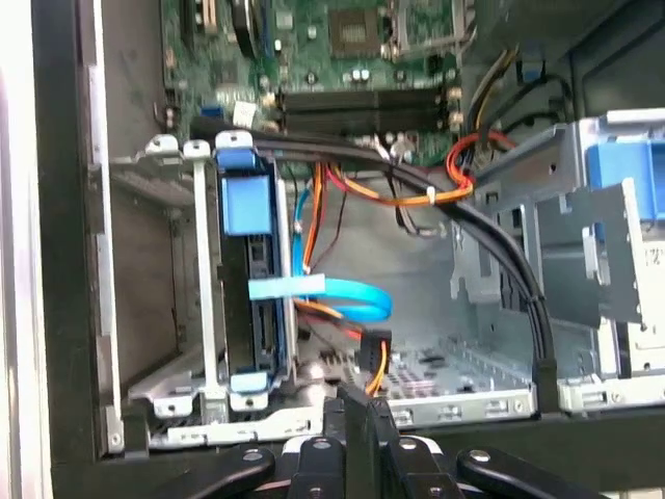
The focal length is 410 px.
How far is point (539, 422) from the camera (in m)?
0.184
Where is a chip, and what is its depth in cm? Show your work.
Location: (354, 26)
Edges: (330, 34), (379, 32)
Span in pixels = sqrt((379 - 330)**2 + (34 - 32)**2) = 49 px
Physical span ~ 4.1 cm
Depth = focal length * physical span / span in pixels = 410 * 4.1 / 49 = 34.3 cm
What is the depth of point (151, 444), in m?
0.179
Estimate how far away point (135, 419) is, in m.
0.178
